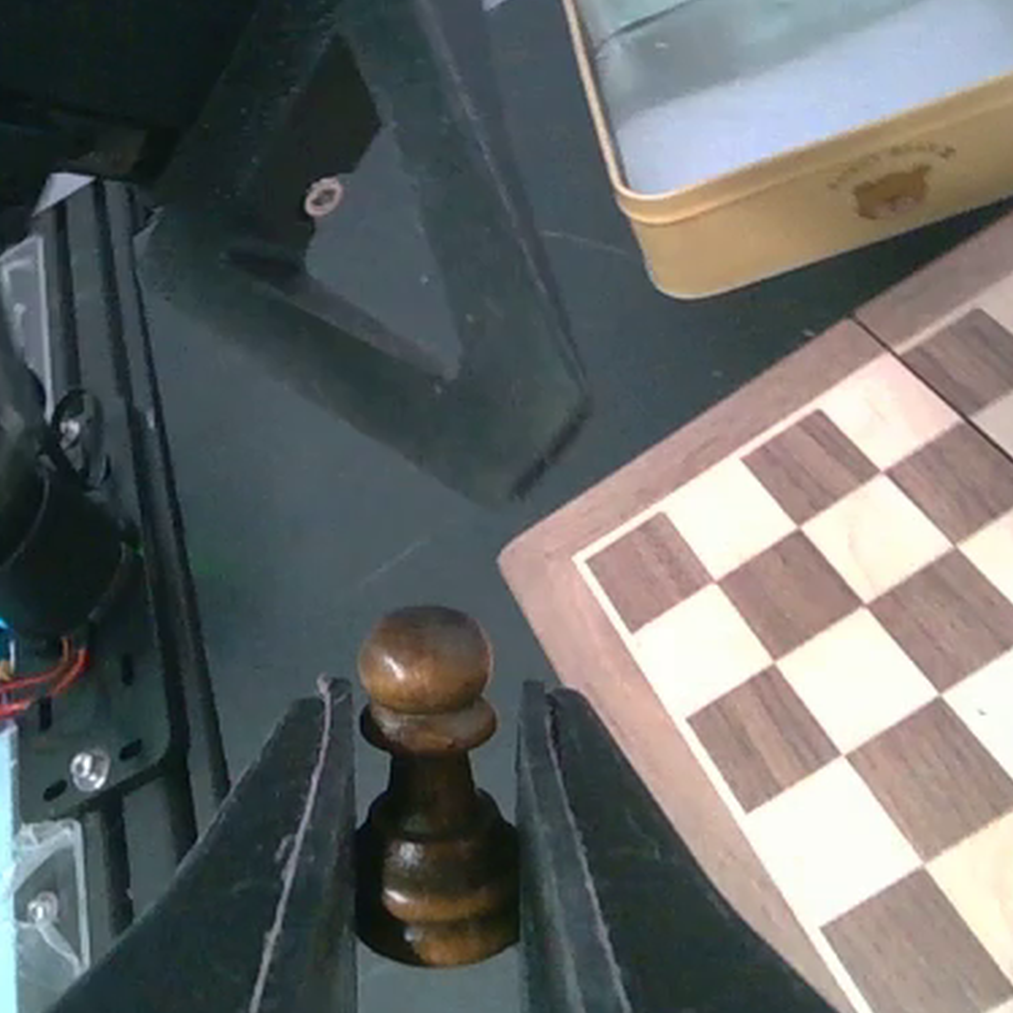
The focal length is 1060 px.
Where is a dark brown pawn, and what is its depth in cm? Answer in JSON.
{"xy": [434, 846], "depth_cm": 8.8}
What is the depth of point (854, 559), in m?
0.303
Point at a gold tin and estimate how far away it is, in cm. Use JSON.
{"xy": [876, 33], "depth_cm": 45.4}
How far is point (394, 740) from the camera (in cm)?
8.7
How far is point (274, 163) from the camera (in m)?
0.139
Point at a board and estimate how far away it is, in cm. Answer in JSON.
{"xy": [922, 624], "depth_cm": 28.5}
